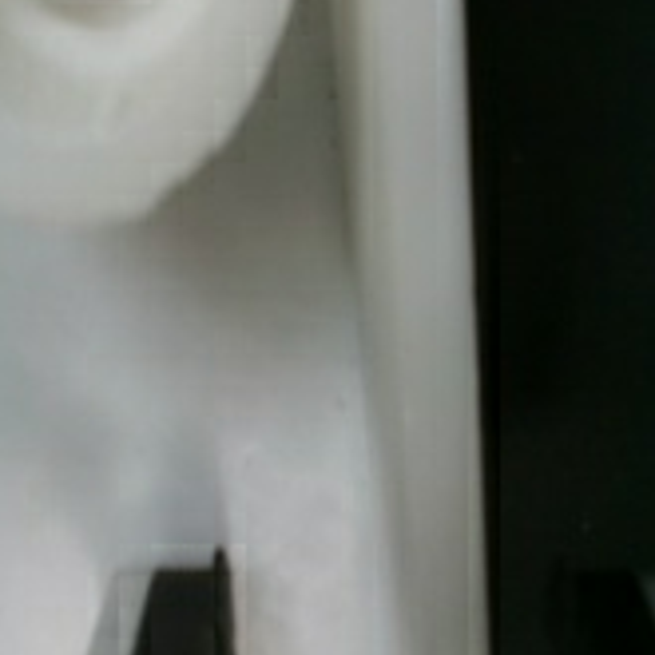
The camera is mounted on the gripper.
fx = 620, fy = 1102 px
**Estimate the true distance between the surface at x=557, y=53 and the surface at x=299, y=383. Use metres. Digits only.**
0.043

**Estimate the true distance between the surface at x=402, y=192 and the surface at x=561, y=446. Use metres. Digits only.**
0.038

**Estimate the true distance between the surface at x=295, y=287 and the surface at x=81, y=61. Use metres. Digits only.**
0.036

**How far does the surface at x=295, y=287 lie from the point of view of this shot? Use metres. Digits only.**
0.082

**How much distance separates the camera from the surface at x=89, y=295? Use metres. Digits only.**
0.077

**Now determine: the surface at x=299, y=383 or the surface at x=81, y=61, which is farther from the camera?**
surface at x=299, y=383

